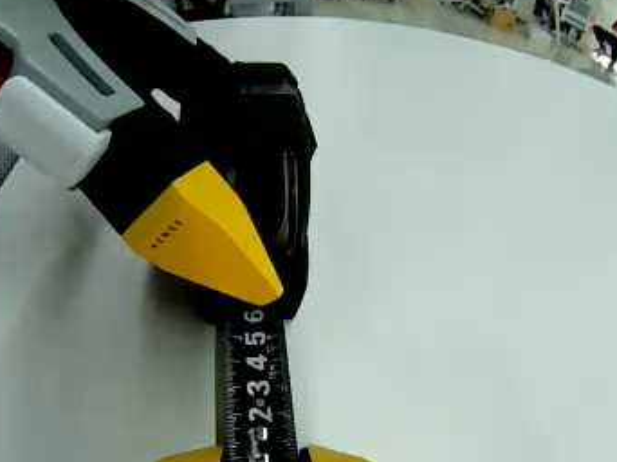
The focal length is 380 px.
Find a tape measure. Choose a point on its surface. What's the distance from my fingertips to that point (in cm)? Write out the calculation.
Where the fingertips would meet: pixel (278, 434), depth ≈ 12.5 cm
Tape measure: pixel (255, 417), depth ≈ 11.4 cm
Ahead = object depth - fingertip depth = 11.4 - 12.5 = -1.1 cm
Right of the fingertips ≈ -0.8 cm
Down from the fingertips ≈ -1.2 cm
Distance = √(ahead² + right² + down²) = √((-1.1)² + (-0.8)² + (-1.2)²) = 1.8 cm
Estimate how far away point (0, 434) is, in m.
0.12
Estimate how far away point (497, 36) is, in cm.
276.2
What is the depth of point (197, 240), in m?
0.11
